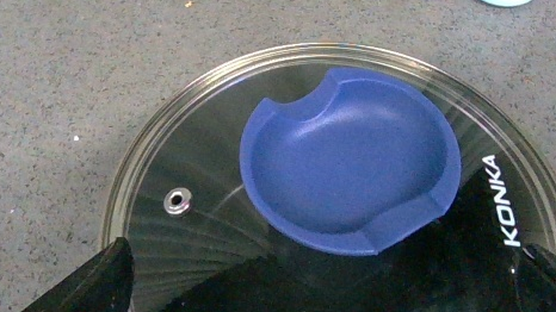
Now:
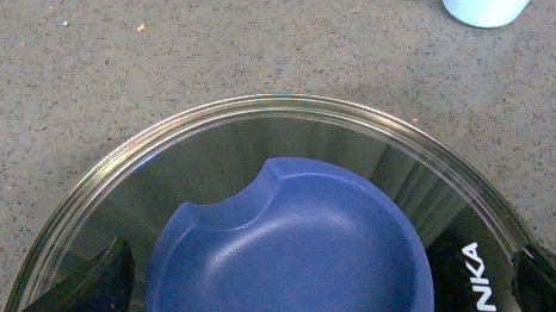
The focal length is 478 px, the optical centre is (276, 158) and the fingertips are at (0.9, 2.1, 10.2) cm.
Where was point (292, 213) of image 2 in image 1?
[347, 109]
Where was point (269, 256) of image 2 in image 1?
[330, 139]
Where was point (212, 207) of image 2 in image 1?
[287, 105]
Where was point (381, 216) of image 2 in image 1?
[418, 110]
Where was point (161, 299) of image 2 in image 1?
[252, 166]
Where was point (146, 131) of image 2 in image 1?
[211, 71]
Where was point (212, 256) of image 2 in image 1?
[289, 138]
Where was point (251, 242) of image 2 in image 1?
[316, 129]
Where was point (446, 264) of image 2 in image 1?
[469, 172]
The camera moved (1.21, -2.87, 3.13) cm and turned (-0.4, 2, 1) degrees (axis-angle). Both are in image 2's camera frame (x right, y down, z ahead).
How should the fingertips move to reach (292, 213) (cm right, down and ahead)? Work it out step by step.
Match in image 1: (347, 109)
Lens distortion: small
Corrected for the turn = (347, 109) rotated by (0.4, -2, -1) degrees = (329, 105)
Parallax in y = 105 - 213 = -108 px
Pixels from centre = 105 - 158 = -53 px
Depth = (focal length * move down - pixels from centre * move ahead) / parallax = (478 * (-2.87) - (-53) * 3.13) / (-108) = (-1371.86 - (-165.89)) / (-108) = -1205.97 / (-108) = 11.2 cm
Right of the camera = (x - centre x) * depth / focal length = (292 - 276) * 11.2 / 478 = 0.4 cm
Down from the camera = (y - centre y) * depth / focal length = (213 - 158) * 11.2 / 478 = 1.3 cm
From the fingertips = (right, down, depth) - fingertips = (0.4, 1.3, 11.2) - (0.9, 2.1, 10.2) = (-0.5, -0.8, 1.0) cm
Between the fingers? maybe
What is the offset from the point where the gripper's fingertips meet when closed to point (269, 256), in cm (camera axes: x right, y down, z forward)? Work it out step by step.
Match in image 1: (330, 139)
Lens distortion: small
Corrected for the turn = (330, 139) rotated by (0.4, -2, -1) degrees = (313, 135)
Parallax in y = 135 - 256 = -121 px
Pixels from centre = 135 - 158 = -23 px
Depth = (focal length * move down - pixels from centre * move ahead) / parallax = (478 * (-2.87) - (-23) * 3.13) / (-121) = (-1371.86 - (-71.99)) / (-121) = -1299.87 / (-121) = 10.7 cm
Right of the camera = (x - centre x) * depth / focal length = (269 - 276) * 10.7 / 478 = -0.2 cm
Down from the camera = (y - centre y) * depth / focal length = (256 - 158) * 10.7 / 478 = 2.2 cm
From the fingertips = (right, down, depth) - fingertips = (-0.2, 2.2, 10.7) - (0.9, 2.1, 10.2) = (-1.1, 0.1, 0.5) cm
Between the fingers? yes
